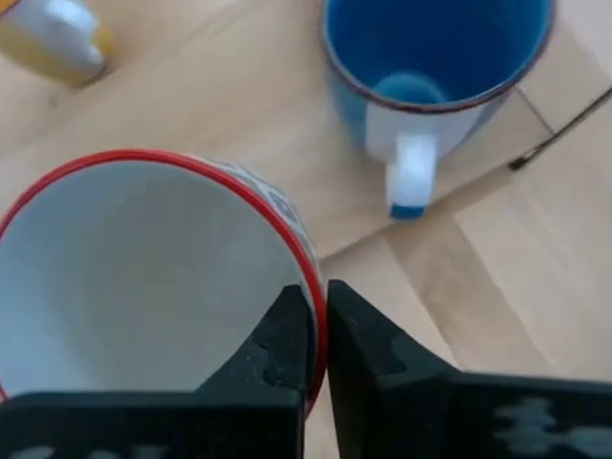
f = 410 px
Compare the blue mug near (434, 52) with pixel (371, 283): which one is closer to the camera?
Answer: the blue mug near (434, 52)
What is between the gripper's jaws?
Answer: The rim of a red-rimmed mug
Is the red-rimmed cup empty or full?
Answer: It looks empty.
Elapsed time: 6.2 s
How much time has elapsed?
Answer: 6.2 s have elapsed.
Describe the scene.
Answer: A dark gripper at the bottom of the view has its jaws at the red rim of a cup with a pale inside. Another cup with a blue inside and a white handle sits on a light wooden surface nearby. Part of a blurry yellow and white object shows in the top left corner.
